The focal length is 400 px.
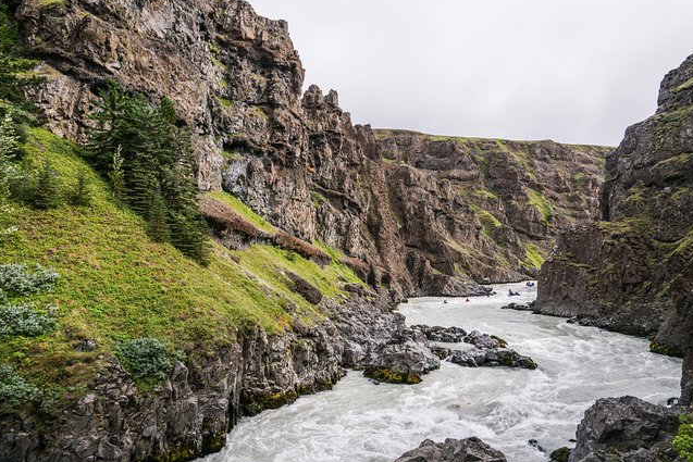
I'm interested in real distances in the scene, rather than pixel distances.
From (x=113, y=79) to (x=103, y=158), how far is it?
12.5 meters

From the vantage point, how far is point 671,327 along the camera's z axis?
144 feet

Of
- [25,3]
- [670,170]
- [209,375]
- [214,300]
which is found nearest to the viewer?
[209,375]

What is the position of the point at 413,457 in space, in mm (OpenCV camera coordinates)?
(3007, 10117, 17880)

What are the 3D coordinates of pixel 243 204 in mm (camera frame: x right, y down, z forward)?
(-15914, -4022, 61331)

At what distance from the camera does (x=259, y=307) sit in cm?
3024

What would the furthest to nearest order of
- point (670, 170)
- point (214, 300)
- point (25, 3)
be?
point (670, 170)
point (25, 3)
point (214, 300)

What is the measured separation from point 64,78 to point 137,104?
8.72m

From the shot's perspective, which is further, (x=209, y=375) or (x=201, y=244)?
(x=201, y=244)

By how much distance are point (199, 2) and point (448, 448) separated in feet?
233

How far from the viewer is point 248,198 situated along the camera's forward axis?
6420 cm

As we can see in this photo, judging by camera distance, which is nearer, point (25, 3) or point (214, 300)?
point (214, 300)

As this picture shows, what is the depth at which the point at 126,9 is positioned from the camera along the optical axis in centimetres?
4610

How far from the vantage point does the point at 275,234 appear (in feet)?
189

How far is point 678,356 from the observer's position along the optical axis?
41.1m

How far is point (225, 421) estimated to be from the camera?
70.3 feet

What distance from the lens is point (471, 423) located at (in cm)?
2510

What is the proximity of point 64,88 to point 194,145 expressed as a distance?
15942 millimetres

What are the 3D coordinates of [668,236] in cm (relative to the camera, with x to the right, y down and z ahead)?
(5323, 89, 6589)

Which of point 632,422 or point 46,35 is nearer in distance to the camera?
point 632,422

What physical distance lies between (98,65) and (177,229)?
22311 mm

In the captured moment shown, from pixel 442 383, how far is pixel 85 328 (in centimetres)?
2574

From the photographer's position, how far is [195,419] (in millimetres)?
19822
